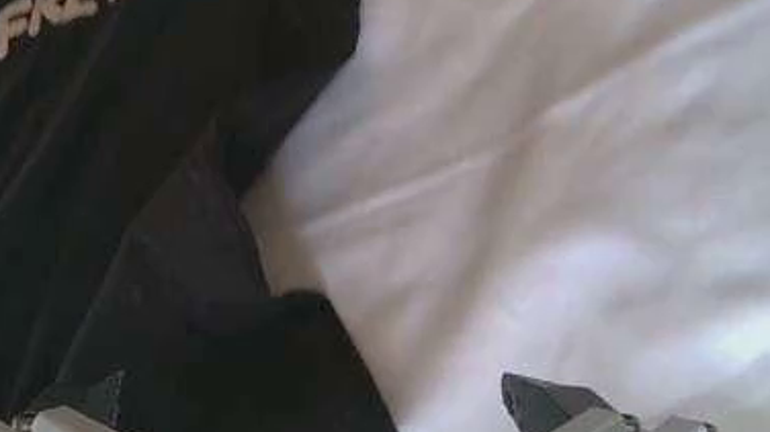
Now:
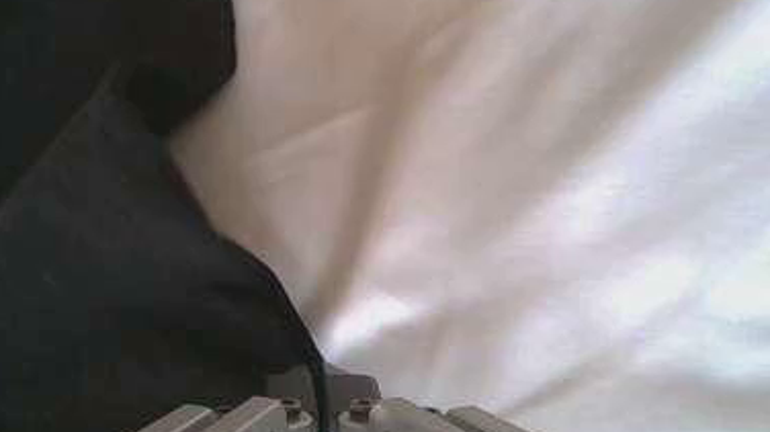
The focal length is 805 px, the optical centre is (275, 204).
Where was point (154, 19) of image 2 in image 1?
[297, 57]
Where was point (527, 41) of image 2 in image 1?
[651, 104]
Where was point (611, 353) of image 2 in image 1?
[719, 392]
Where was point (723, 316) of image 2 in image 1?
out of view
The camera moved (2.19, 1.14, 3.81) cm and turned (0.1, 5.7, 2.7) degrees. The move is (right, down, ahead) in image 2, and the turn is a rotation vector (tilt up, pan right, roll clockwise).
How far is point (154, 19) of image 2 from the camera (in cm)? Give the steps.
In image 1: (297, 57)
Lens distortion: small
With the camera's turn undone = (297, 57) rotated by (-0.1, -5.7, -2.7) degrees = (210, 59)
Disparity in x = 210 − 154 = 56 px
Pixels from centre = 210 − 275 = -65 px
Depth = (focal length × move right − pixels from centre × move ahead) ÷ disparity = (805 × 2.19 − (-65) × 3.81) ÷ 56 = (1762.95 − (-247.65)) ÷ 56 = 2010.6 ÷ 56 = 35.9 cm
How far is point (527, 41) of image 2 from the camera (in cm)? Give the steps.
In image 1: (651, 104)
Lens distortion: small
With the camera's turn undone = (651, 104) rotated by (-0.1, -5.7, -2.7) degrees = (553, 94)
Disparity in y = 94 − 41 = 53 px
Pixels from centre = 94 − 204 = -110 px
Depth = (focal length × move down − pixels from centre × move ahead) ÷ disparity = (805 × 1.14 − (-110) × 3.81) ÷ 53 = (917.7 − (-419.1)) ÷ 53 = 1336.8 ÷ 53 = 25.2 cm
